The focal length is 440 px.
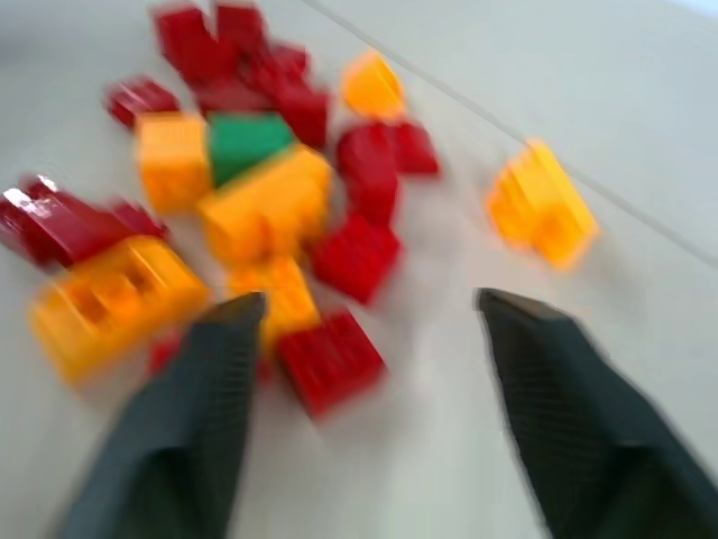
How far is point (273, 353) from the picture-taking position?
0.18m

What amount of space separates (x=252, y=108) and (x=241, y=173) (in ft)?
0.21

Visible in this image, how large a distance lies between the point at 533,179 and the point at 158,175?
187 millimetres

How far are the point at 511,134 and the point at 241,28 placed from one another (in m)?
0.20

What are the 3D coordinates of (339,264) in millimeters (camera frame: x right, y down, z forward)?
(-6, -2, 197)

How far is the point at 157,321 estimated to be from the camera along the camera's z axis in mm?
174

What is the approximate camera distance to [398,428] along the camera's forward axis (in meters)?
0.17

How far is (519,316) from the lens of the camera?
0.274ft

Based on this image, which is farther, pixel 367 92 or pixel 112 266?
pixel 367 92

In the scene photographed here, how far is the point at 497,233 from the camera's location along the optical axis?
0.797 ft

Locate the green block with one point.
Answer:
[246, 144]

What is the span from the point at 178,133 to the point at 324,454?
165 mm

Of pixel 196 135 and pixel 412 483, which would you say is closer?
pixel 412 483

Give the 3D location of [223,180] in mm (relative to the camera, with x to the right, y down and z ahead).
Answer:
(-64, -44, 220)

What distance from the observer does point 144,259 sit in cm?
17.6

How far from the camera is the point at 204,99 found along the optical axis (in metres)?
0.27

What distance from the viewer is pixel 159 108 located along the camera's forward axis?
257 mm

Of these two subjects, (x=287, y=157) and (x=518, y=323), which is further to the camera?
(x=287, y=157)
